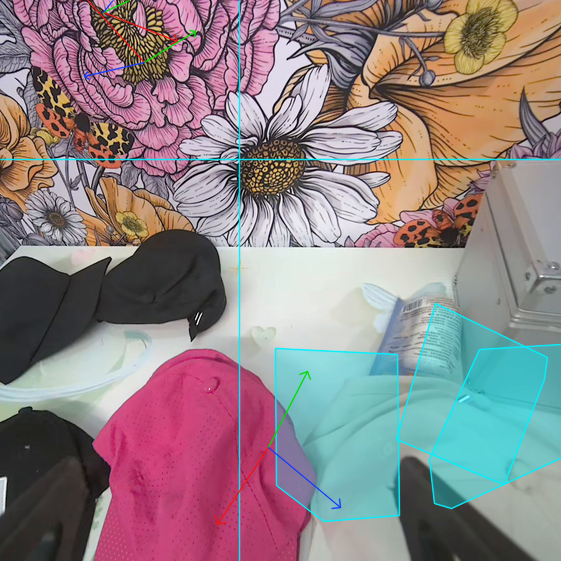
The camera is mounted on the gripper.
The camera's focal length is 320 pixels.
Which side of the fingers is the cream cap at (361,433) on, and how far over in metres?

Best guess: 0.089m to the right.

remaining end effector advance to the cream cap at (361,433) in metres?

Estimated 0.106m.

